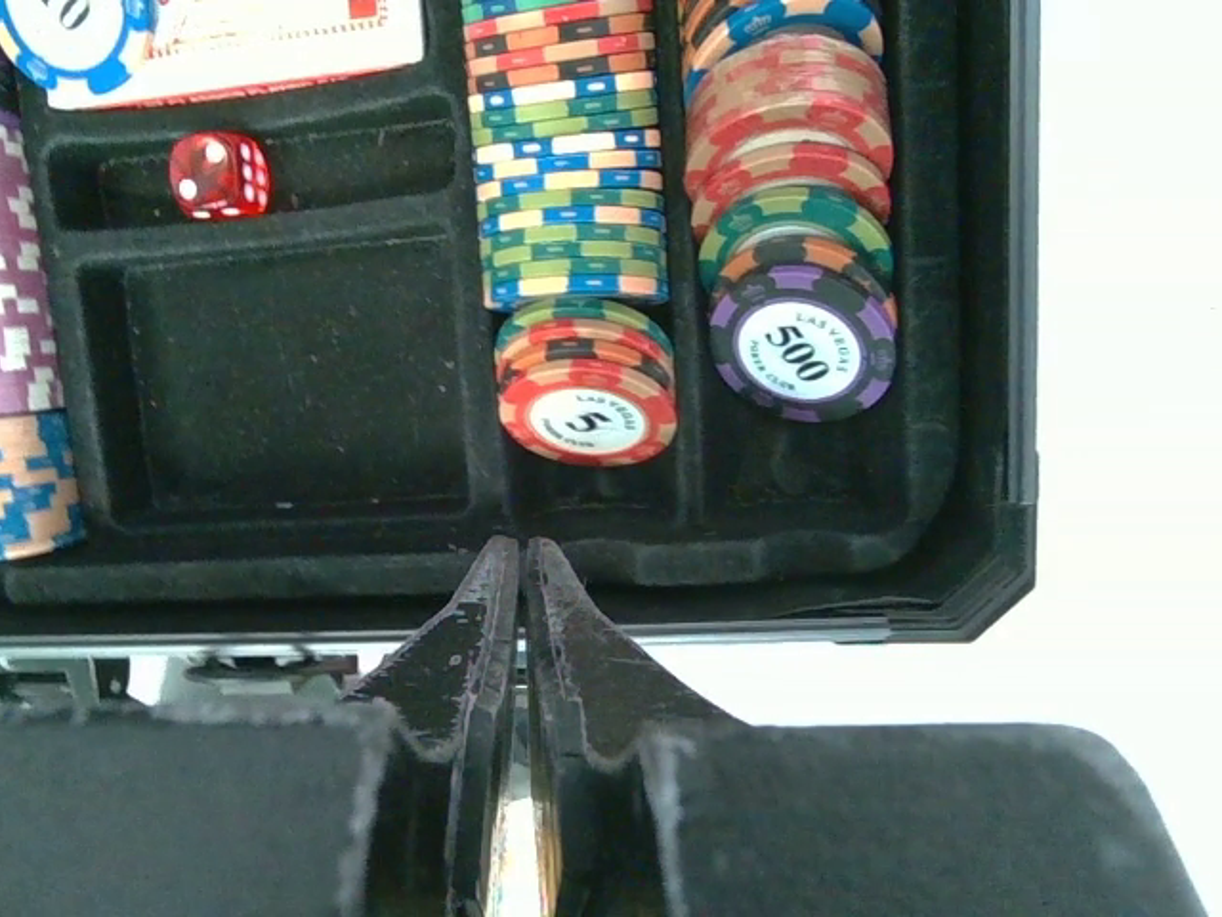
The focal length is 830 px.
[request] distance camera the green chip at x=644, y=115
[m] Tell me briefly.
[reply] In camera coordinates, the green chip at x=644, y=115 has a depth of 0.158 m.
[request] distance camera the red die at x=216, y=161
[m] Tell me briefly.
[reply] In camera coordinates, the red die at x=216, y=161 has a depth of 0.188 m.
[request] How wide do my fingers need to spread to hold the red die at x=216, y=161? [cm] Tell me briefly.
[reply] To fit around the red die at x=216, y=161, the fingers should spread 2.3 cm.
